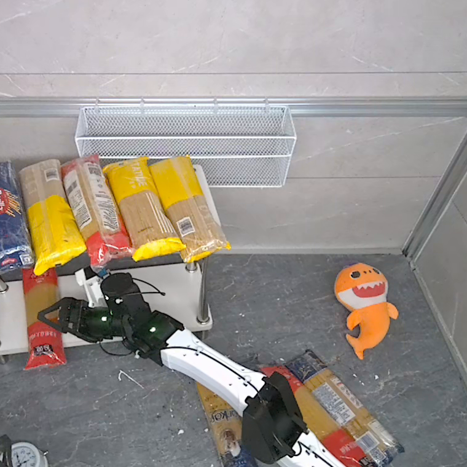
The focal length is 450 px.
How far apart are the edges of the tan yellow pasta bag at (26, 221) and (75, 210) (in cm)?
8.4
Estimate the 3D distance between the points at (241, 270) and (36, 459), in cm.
67.8
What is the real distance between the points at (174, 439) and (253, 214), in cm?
60.8
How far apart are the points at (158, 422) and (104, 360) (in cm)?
19.8
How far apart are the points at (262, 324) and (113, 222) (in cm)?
49.1
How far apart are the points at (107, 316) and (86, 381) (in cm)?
23.3
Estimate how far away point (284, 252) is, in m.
1.248
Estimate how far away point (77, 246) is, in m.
0.721
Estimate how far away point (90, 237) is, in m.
0.727
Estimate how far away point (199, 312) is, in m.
0.983
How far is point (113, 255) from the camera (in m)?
0.716
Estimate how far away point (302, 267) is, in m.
1.206
